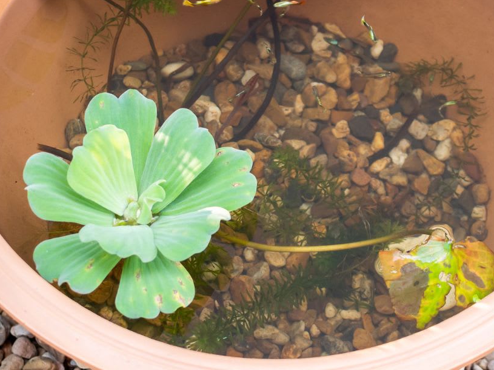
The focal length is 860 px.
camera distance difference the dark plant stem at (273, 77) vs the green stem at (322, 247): 11.7 cm
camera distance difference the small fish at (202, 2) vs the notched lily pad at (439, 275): 9.5 cm
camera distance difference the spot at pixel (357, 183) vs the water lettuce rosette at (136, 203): 11.7 cm
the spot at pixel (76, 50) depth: 68.0 cm
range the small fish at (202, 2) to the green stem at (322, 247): 22.5 cm
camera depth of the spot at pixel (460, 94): 71.3 cm
